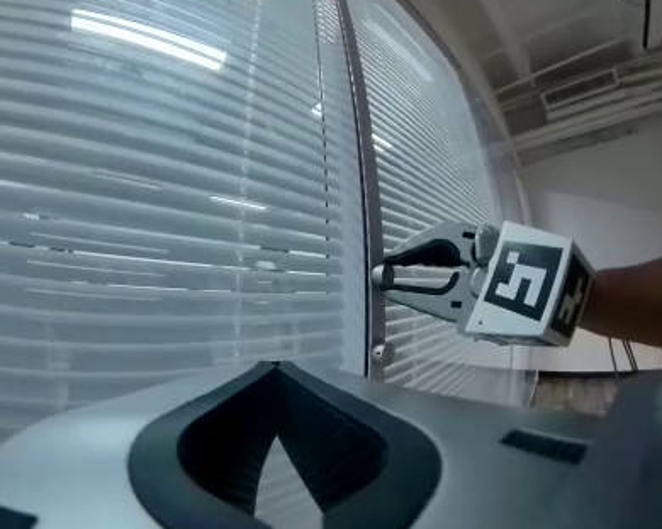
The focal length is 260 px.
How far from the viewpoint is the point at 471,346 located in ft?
2.011

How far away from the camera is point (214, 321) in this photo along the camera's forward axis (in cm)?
19.9

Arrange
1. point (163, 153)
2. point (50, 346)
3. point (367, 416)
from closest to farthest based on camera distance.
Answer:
point (367, 416), point (50, 346), point (163, 153)

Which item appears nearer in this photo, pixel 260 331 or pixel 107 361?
pixel 107 361

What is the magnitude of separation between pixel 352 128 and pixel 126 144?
29.6 cm

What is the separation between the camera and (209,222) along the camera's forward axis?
7.86 inches

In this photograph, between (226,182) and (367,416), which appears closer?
(367,416)

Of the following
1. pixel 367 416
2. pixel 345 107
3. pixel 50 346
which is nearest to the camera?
pixel 367 416

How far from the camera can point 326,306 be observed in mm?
289

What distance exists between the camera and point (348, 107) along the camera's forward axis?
34.8 cm

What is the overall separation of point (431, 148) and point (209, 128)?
516 millimetres

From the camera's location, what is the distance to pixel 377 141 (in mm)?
386

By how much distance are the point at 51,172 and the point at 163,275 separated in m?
0.119

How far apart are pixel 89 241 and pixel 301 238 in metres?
0.197

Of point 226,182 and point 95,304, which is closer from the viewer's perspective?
point 95,304

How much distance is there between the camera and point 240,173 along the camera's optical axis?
0.733ft

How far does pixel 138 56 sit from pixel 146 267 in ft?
0.655

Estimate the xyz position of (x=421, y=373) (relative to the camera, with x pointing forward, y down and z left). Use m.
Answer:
(0.428, 0.186, -0.159)

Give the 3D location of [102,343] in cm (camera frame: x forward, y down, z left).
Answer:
(13.4, 6.1, 15.8)

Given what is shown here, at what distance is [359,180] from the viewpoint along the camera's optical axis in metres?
0.343

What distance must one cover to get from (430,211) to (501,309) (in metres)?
0.339

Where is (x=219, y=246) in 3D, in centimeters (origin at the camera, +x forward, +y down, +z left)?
(20.6, -1.5, 9.5)

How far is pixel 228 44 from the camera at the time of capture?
0.708ft
